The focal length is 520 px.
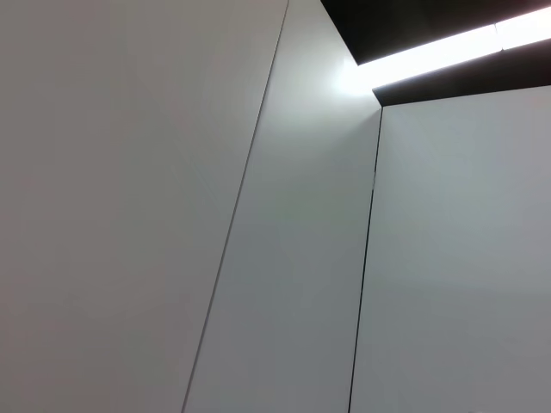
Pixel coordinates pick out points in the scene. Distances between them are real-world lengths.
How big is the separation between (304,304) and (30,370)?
1.480 feet

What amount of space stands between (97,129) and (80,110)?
0.02m

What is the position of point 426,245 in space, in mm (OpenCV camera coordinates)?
(294, 69, 986)

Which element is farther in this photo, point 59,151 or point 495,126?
point 495,126

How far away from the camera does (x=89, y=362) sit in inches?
18.38

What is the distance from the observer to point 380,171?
1122mm

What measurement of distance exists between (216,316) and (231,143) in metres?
0.22

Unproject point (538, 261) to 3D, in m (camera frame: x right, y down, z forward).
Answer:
(0.448, 0.087, 0.883)

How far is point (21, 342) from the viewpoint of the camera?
419 mm

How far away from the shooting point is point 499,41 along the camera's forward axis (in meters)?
2.05

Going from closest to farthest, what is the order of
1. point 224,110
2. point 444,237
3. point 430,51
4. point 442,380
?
point 224,110, point 442,380, point 444,237, point 430,51

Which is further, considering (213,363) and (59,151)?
(213,363)

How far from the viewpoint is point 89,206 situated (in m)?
0.48

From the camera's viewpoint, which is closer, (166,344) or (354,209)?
(166,344)

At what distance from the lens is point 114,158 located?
1.661 ft

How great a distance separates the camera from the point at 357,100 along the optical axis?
1072 millimetres

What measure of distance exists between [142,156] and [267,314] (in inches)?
11.49

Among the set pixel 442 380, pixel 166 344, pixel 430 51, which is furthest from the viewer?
pixel 430 51

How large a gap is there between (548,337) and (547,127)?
15.51 inches

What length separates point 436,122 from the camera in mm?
1107

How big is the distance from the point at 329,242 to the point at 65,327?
530 mm

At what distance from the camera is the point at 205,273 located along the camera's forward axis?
60.8 centimetres

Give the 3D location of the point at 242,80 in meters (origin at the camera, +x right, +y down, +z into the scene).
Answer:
(-0.036, -0.172, 0.700)
